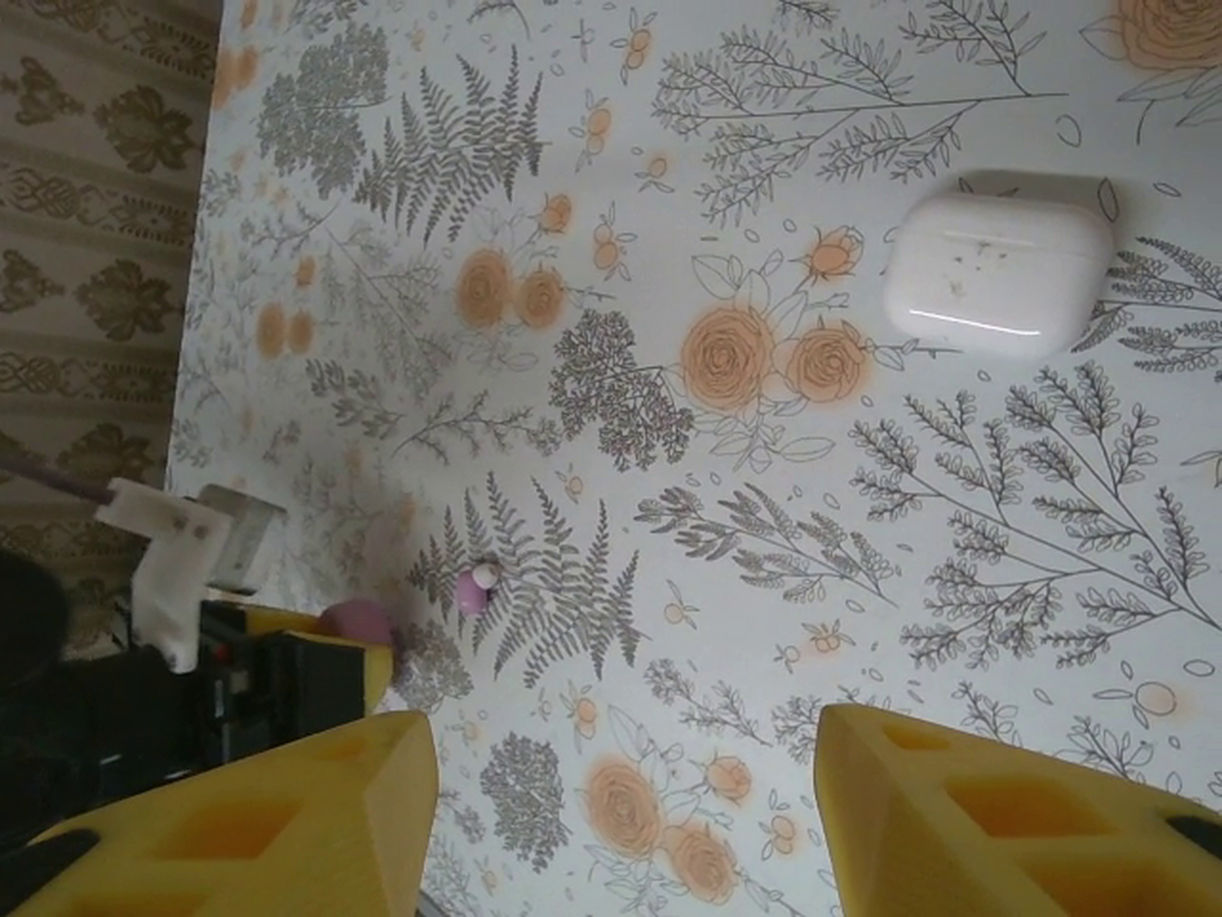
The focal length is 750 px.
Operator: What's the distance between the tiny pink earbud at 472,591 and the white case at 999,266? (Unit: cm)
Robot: The Euclidean distance from the tiny pink earbud at 472,591 to the white case at 999,266 measures 26.4 cm.
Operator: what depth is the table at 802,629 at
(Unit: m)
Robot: From the viewpoint of this photo, the table at 802,629 is 0.269 m away.
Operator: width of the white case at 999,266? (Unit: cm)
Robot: In reality, the white case at 999,266 is 5.8 cm wide.
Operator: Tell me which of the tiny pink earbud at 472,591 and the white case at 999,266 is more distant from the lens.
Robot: Of the pair the tiny pink earbud at 472,591 and the white case at 999,266, the one farther out is the tiny pink earbud.
